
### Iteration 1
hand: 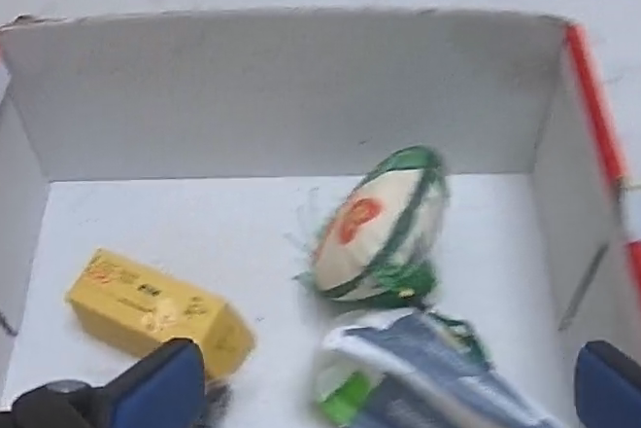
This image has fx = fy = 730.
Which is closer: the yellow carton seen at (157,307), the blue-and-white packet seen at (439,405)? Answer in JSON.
{"value": "blue-and-white packet"}

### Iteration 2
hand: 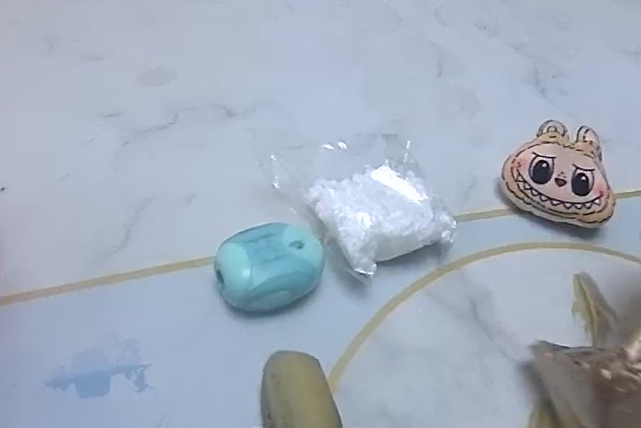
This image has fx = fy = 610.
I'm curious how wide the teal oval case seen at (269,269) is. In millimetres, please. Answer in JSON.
{"value_mm": 38}
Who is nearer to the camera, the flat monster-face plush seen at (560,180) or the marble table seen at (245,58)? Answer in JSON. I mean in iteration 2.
{"value": "flat monster-face plush"}
